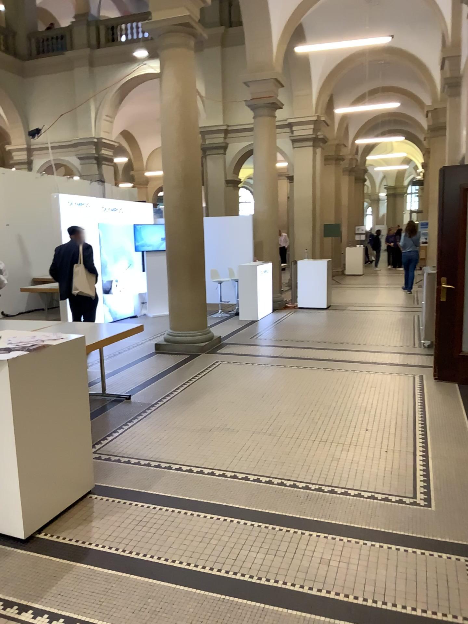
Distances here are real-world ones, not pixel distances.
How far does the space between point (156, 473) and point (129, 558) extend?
922 mm

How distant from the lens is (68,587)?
237 centimetres

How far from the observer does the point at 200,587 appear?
2346 millimetres

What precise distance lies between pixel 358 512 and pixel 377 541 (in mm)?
294

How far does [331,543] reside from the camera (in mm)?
2639

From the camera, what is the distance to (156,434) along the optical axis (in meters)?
4.14

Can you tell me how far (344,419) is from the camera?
4.32 meters

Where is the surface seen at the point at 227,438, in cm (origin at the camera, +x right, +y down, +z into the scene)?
(-6, 99, 402)

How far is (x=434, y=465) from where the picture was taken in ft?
11.4

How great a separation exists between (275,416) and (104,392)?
1678 mm

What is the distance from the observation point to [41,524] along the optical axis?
2850 mm

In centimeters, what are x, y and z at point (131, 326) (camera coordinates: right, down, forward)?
(-97, 15, 485)

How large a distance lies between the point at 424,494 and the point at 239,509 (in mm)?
1118

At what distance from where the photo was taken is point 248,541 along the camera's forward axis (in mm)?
2680

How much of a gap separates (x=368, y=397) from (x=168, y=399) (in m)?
1.87

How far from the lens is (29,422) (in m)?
2.69

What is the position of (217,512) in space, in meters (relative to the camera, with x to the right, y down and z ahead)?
(-0.10, 1.15, 2.97)
